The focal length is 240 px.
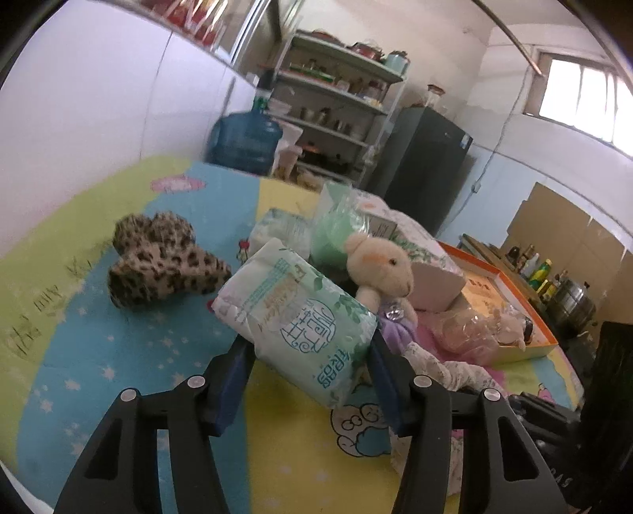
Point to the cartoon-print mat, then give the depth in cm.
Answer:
(131, 356), 10.2 cm

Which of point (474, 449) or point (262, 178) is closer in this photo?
point (474, 449)

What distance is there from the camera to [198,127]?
0.610m

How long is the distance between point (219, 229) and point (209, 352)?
0.472 ft

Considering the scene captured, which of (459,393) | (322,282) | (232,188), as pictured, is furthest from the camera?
(232,188)

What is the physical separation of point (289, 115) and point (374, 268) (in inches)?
81.17

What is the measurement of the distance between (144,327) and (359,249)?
0.146 meters

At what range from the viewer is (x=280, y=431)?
104 mm

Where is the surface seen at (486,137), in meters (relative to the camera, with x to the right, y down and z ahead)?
(1.630, -1.252, 1.600)

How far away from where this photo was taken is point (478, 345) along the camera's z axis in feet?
0.582

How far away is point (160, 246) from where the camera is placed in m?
0.129

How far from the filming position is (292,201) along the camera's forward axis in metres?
0.368

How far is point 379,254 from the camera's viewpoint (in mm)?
156

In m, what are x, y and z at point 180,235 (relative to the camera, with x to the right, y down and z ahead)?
(-0.094, -0.025, 0.155)

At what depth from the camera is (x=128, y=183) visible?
25.0 cm

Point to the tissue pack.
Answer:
(301, 320)

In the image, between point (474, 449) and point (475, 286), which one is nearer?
point (474, 449)

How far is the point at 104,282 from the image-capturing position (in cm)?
12.8

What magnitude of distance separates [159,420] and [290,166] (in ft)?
4.907
